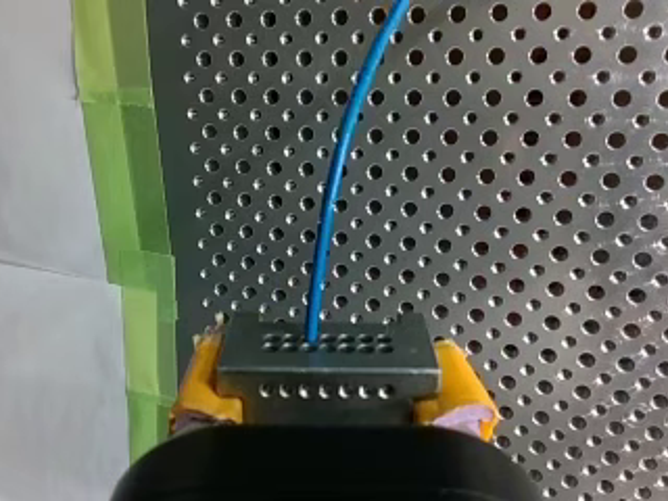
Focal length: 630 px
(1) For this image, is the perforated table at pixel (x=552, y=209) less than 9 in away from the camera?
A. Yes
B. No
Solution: B.
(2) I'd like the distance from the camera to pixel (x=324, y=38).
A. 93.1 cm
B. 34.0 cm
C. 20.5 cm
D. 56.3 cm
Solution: B.
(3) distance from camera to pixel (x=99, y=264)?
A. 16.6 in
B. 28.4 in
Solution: A.
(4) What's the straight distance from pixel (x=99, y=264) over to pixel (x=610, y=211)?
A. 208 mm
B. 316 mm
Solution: B.
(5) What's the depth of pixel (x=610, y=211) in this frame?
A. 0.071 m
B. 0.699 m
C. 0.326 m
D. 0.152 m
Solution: C.
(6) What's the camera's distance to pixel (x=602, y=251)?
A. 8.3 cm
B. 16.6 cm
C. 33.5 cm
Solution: C.
